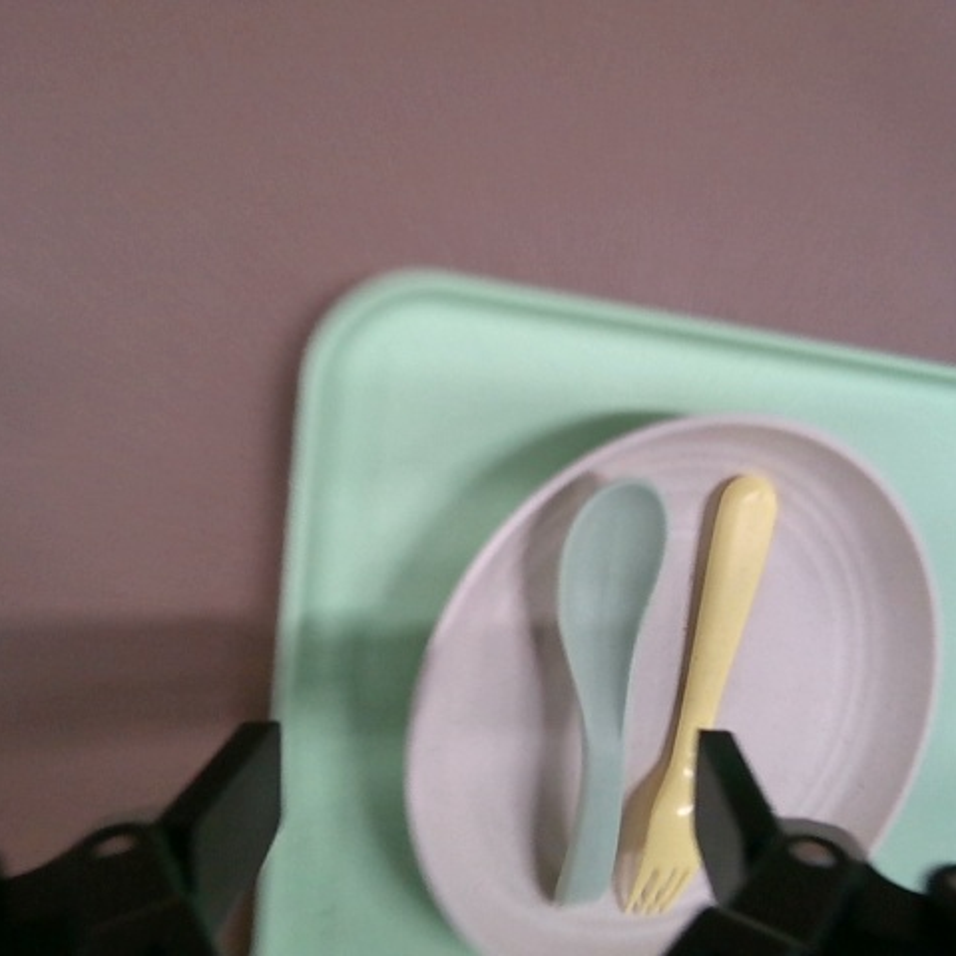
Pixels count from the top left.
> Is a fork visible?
Yes
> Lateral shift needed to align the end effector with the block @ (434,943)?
I can't find the block in this picture.
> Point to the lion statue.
I can't tell, because I don't see any lion statue.
